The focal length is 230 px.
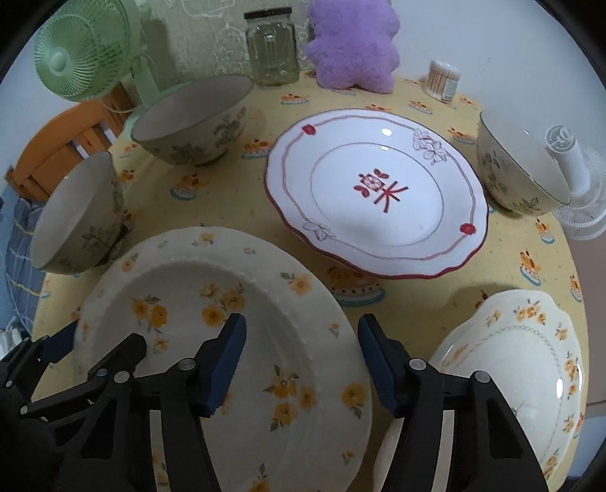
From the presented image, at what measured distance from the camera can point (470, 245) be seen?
0.399 feet

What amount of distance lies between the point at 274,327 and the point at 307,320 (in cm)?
2.0

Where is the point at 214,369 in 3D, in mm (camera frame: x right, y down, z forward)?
(-31, 40, 74)

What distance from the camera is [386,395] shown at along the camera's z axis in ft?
0.231

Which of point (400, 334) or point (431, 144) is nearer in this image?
point (400, 334)

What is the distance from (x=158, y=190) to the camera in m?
0.202

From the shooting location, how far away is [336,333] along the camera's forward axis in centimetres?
10.6

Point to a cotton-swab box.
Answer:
(443, 79)

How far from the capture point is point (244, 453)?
0.100 meters

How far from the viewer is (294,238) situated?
16.6 centimetres

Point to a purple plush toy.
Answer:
(352, 41)

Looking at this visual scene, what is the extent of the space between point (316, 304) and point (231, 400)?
3.09 inches

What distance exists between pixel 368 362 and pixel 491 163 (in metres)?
0.190

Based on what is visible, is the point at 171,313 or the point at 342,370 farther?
the point at 171,313

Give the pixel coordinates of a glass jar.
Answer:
(271, 47)

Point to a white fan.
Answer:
[575,181]

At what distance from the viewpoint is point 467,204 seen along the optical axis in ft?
0.467

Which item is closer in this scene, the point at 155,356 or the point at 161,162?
the point at 155,356

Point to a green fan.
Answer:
[83, 49]

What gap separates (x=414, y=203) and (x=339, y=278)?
8.9cm

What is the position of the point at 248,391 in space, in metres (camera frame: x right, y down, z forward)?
(-0.030, 0.076, 0.116)

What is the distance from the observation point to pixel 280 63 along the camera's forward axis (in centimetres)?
25.4
